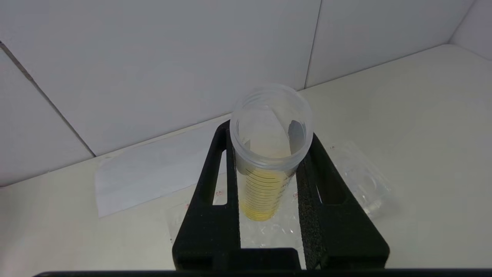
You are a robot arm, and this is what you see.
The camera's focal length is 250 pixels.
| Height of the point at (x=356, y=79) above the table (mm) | 0 |
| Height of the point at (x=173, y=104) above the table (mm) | 54 |
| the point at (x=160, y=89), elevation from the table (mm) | 89 |
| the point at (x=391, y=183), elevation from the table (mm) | 0 |
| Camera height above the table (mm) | 323 |
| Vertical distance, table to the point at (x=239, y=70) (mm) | 83 |
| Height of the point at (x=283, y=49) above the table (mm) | 100 |
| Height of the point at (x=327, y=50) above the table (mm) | 71 |
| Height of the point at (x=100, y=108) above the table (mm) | 86 |
